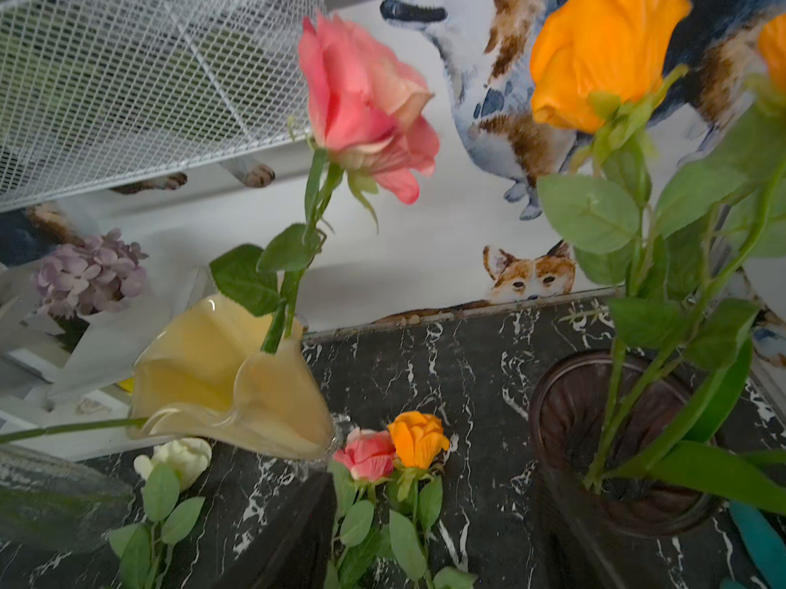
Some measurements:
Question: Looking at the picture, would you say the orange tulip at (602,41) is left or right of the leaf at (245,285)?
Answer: right

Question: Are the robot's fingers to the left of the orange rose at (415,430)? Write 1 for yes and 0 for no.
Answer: 0

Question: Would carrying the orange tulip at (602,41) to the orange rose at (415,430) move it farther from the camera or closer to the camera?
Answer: farther

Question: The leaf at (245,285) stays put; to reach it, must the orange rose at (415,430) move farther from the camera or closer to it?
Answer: closer

